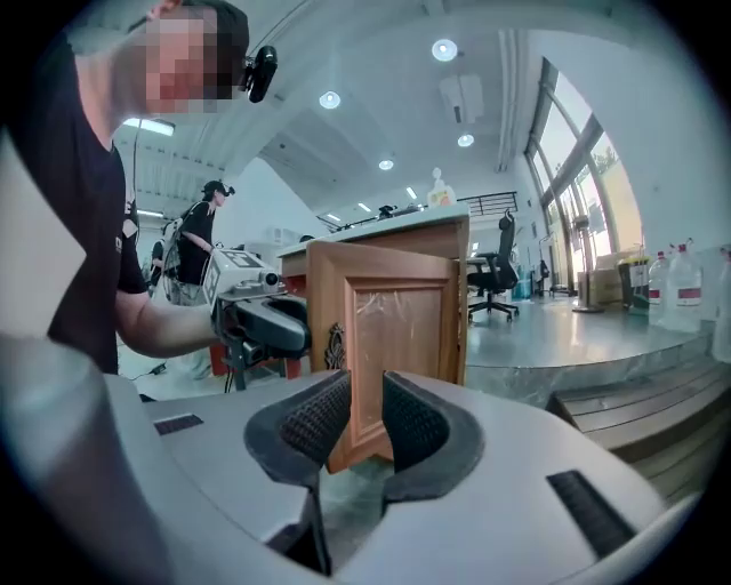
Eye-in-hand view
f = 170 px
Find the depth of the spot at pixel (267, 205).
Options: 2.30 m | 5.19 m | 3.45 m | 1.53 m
3.45 m
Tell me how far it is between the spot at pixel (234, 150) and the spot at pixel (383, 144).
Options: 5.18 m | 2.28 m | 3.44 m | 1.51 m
5.18 m
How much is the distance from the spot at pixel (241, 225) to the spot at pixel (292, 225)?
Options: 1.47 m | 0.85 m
1.47 m
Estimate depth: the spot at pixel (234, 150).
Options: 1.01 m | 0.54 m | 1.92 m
1.92 m
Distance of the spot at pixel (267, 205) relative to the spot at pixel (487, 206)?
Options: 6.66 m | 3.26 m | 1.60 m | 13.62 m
6.66 m
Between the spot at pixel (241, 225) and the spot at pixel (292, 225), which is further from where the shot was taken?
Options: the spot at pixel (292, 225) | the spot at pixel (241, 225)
the spot at pixel (292, 225)
